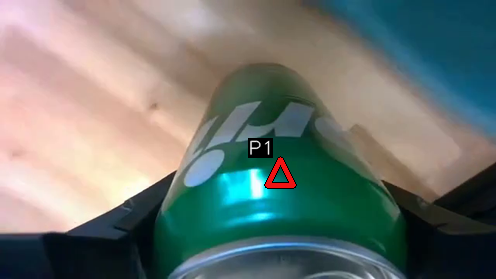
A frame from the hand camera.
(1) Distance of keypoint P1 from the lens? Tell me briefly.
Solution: Roughly 57 mm.
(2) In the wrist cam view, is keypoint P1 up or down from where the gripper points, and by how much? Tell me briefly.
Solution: Target offset 28 mm up.
